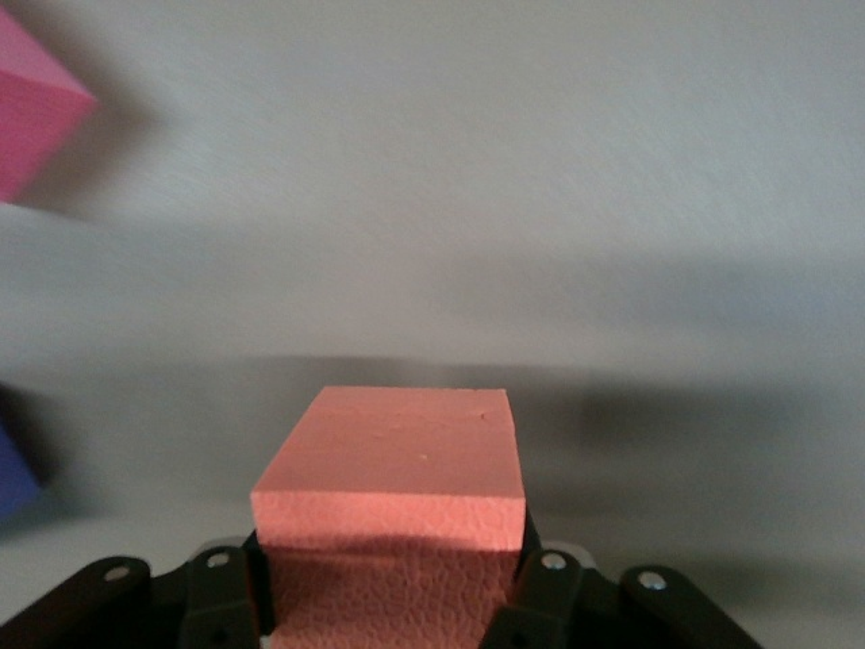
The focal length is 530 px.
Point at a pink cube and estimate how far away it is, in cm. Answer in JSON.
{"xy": [43, 102], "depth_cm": 18.9}
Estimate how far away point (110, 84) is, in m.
0.208
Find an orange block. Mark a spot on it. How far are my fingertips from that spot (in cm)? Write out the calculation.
Where the fingertips would meet: pixel (403, 528), depth ≈ 16.4 cm
Orange block: pixel (388, 506), depth ≈ 11.6 cm
Ahead = object depth - fingertip depth = 11.6 - 16.4 = -4.8 cm
Right of the fingertips ≈ 0.0 cm
Down from the fingertips ≈ -2.3 cm
Distance = √(ahead² + right² + down²) = √((-4.8)² + 0.0² + (-2.3)²) = 5.3 cm
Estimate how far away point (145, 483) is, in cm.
24.6
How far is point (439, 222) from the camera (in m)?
0.222
